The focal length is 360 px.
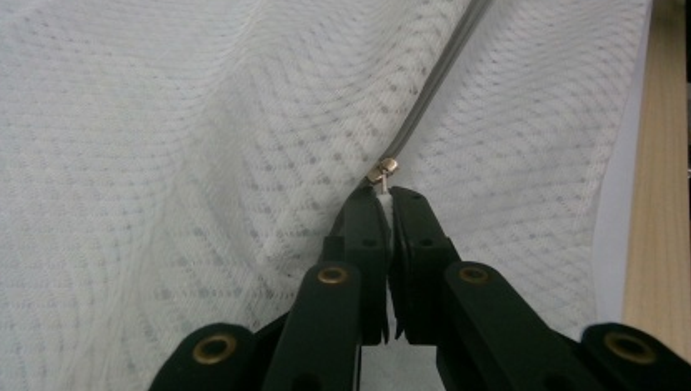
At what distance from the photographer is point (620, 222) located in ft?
0.510

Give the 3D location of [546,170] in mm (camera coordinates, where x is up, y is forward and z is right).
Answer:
(11, 152, 85)

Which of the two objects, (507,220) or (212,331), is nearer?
(212,331)

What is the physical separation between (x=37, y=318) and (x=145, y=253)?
0.036 m

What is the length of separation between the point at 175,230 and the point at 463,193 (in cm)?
10.3

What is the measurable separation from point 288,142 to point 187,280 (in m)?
0.051

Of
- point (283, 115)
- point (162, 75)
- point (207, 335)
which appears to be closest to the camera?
point (207, 335)

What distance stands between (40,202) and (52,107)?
47 millimetres

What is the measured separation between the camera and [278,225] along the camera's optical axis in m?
0.099

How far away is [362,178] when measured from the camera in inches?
4.18

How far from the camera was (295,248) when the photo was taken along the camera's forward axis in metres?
0.098

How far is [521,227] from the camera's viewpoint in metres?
0.139

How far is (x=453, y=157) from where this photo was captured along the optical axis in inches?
5.82

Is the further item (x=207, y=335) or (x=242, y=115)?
(x=242, y=115)

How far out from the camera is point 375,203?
0.098m

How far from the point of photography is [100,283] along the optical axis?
0.386 ft

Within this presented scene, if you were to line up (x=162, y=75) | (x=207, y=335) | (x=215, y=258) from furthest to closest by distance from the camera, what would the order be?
(x=162, y=75), (x=215, y=258), (x=207, y=335)

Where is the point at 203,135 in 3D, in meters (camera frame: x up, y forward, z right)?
(0.024, 0.146, -0.057)

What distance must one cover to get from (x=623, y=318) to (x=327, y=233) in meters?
0.136

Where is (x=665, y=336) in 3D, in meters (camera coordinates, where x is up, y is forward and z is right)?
(-0.058, 0.146, 0.131)

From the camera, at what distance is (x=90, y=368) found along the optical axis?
0.108 metres

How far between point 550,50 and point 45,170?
0.757 feet

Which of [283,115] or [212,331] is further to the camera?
[283,115]
